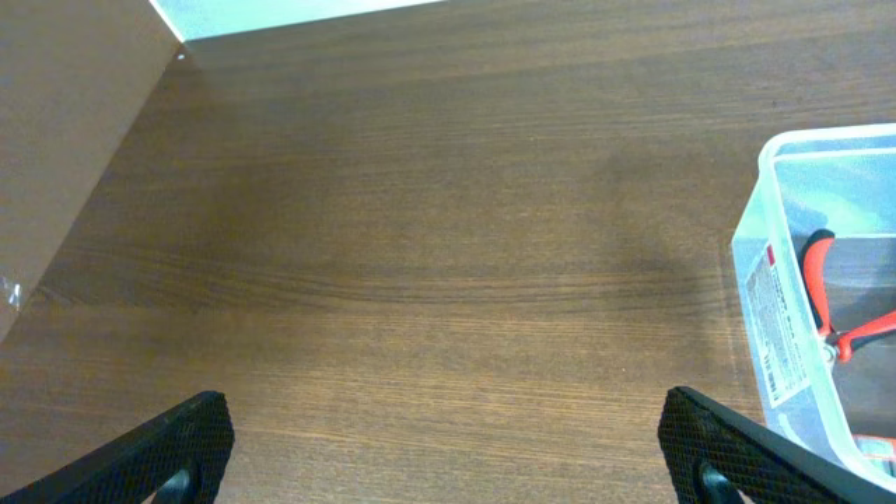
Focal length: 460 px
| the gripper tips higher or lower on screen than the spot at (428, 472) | higher |
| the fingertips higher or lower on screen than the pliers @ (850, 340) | lower |
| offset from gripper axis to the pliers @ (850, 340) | right 246 mm; down 97 mm |
